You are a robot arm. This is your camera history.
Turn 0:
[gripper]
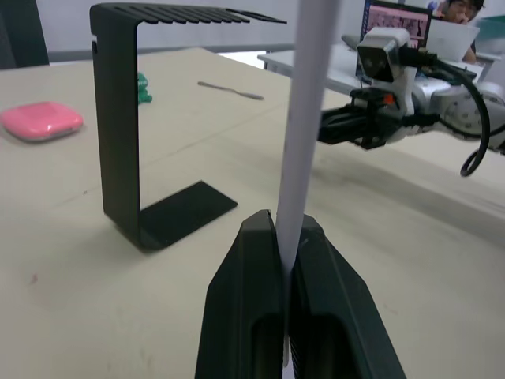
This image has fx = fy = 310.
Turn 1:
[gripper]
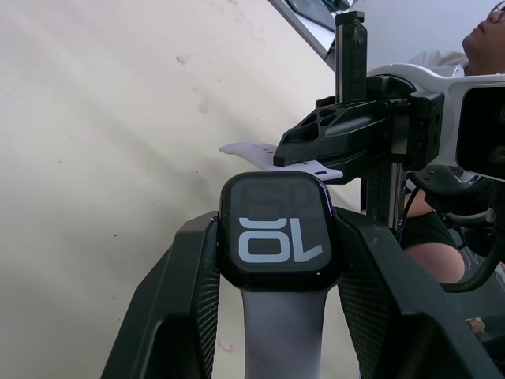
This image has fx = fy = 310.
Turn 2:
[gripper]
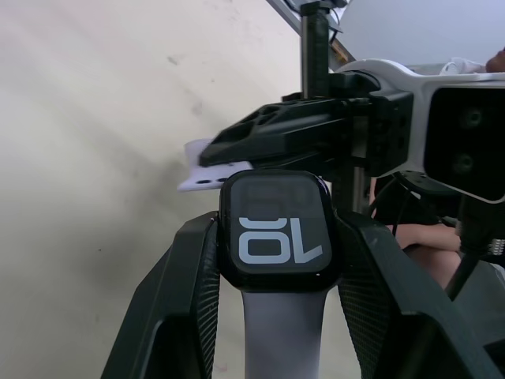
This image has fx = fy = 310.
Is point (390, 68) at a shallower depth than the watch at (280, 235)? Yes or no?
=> no
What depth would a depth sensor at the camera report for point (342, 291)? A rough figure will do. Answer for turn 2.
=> ~9 cm
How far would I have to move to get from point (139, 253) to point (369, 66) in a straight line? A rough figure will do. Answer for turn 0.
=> ~31 cm
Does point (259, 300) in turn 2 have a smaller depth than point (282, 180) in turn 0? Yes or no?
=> no
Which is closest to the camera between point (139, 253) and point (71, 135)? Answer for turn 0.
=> point (139, 253)
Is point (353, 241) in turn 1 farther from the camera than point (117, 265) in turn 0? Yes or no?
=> no
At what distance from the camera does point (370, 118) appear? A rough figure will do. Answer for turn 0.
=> ~37 cm
